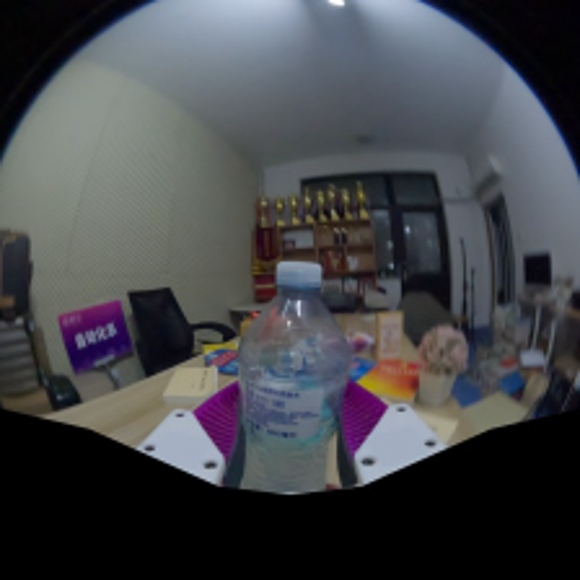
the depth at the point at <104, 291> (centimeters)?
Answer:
Close to 125 cm.
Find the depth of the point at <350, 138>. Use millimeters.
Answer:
The point at <350, 138> sits about 2738 mm away.
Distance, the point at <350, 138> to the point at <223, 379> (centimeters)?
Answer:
Looks like 347 cm.
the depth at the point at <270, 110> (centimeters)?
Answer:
The point at <270, 110> sits about 207 cm away.
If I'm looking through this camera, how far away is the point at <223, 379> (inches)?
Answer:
23 in, roughly.
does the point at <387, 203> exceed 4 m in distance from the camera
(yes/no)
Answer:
No
